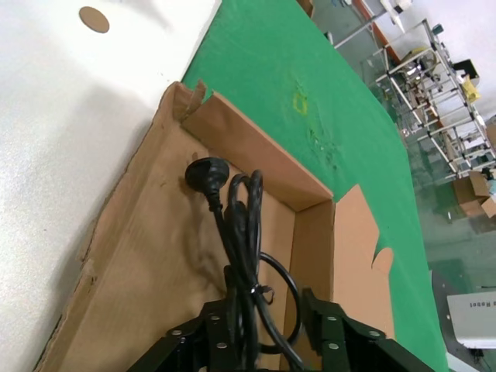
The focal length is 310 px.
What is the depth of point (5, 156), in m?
0.188
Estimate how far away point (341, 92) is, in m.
0.617
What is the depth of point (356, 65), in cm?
365.8
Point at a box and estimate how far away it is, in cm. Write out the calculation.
Pixel: (474, 199)
Edge pixels: (466, 177), (481, 214)
Size in the image = sqrt((481 - 466)**2 + (214 - 177)**2) = 40 px
Real size ~ 59.8 cm
Depth = focal length * real size / size in the image = 310 * 59.8 / 40 = 463.4 cm
